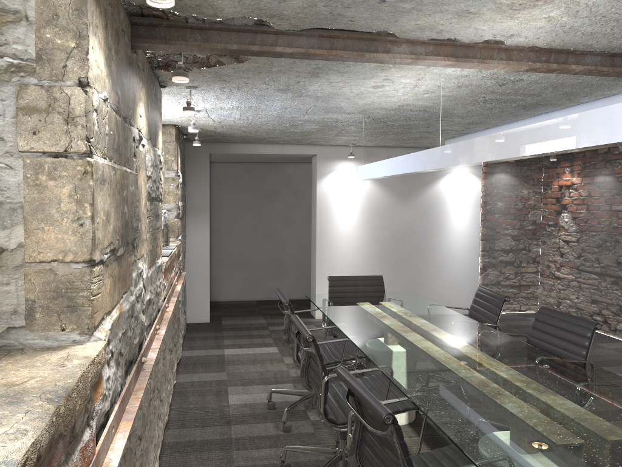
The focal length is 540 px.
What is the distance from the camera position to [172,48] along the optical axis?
7.11 feet

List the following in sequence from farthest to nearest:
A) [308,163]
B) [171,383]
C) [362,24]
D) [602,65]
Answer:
1. [308,163]
2. [171,383]
3. [602,65]
4. [362,24]

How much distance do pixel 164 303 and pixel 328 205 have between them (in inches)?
146

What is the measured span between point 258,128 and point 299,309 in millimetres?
2945

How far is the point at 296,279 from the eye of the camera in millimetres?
8015

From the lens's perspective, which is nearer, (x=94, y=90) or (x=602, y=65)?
(x=94, y=90)

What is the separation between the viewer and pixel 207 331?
19.8 feet

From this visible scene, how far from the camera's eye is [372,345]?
9.16ft

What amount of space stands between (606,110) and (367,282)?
304cm

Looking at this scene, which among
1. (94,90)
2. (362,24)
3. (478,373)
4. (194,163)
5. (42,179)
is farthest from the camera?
(194,163)

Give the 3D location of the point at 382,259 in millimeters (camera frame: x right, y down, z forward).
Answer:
(910, 334, 6810)

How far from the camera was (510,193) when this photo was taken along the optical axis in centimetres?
631

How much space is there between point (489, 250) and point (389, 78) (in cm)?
430

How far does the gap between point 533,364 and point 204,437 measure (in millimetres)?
1980

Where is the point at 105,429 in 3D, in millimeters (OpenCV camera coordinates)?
(-537, 513, 1411)

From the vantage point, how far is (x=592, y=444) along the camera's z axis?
166cm

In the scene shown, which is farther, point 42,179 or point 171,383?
point 171,383

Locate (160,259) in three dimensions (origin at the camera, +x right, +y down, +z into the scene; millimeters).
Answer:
(-900, 154, 3223)

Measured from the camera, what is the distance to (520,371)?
2.38 meters

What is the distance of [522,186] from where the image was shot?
6.08 m

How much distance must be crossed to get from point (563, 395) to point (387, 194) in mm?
4813

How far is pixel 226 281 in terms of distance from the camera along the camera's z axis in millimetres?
7826

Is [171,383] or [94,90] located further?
[171,383]
